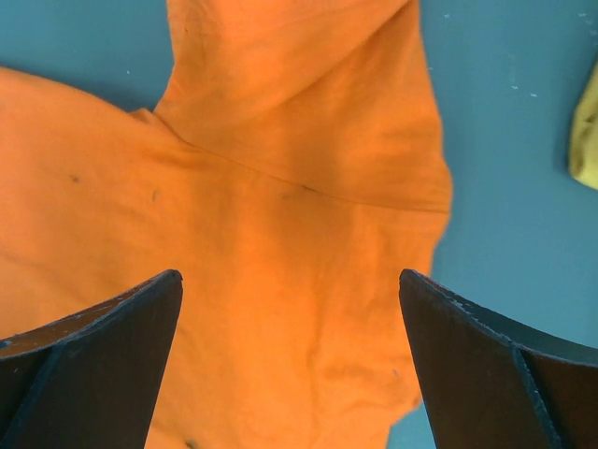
Query: Would cropping away the right half of the photo leave the part of the fabric at 584,133 in it?
Result: No.
Query: Of the two upright gridlines in a rule-of-thirds overlay, which one, left or right, is closer to the fabric at 584,133?
Result: Right.
